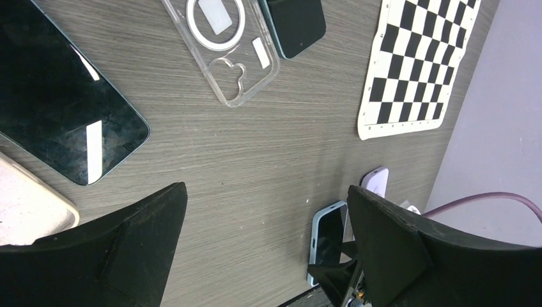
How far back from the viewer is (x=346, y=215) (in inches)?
18.95

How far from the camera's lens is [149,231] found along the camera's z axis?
10.4 centimetres

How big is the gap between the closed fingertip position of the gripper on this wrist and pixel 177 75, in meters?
0.141

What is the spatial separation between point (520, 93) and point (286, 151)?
62.9cm

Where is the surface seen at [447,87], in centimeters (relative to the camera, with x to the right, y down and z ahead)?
(37.8, -14.4, 58.8)

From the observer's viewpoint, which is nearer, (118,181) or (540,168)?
(118,181)

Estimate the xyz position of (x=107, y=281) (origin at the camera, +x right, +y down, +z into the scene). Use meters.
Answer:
(-0.046, 0.036, 0.077)

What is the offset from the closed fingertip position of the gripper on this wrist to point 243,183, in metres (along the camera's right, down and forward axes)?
(-0.029, 0.016, 0.169)

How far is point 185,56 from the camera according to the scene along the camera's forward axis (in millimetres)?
232

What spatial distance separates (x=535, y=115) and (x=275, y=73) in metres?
0.666

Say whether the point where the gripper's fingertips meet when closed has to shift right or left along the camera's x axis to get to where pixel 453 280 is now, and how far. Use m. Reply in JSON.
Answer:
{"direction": "right", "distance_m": 0.045}

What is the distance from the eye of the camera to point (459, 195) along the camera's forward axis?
0.728 metres

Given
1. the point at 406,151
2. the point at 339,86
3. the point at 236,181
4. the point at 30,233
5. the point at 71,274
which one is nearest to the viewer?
the point at 71,274

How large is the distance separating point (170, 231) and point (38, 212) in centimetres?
14.5

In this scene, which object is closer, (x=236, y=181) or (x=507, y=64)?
(x=236, y=181)

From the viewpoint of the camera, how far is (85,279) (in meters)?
0.068

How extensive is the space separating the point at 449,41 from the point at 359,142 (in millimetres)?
290

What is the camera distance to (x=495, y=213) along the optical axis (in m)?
0.677

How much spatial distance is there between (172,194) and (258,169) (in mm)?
200

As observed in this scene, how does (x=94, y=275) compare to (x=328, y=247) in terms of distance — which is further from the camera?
(x=328, y=247)

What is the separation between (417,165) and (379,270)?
0.598 meters

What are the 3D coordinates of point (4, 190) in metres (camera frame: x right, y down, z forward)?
(-0.177, 0.024, 0.182)

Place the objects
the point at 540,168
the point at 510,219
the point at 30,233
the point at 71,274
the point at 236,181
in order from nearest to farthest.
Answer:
1. the point at 71,274
2. the point at 30,233
3. the point at 236,181
4. the point at 540,168
5. the point at 510,219

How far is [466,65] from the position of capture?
0.622 m

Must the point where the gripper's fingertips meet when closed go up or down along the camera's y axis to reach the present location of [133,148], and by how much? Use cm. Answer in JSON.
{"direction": "up", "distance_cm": 2.3}

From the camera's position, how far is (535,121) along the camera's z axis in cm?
60.7

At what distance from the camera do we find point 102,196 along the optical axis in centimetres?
22.7
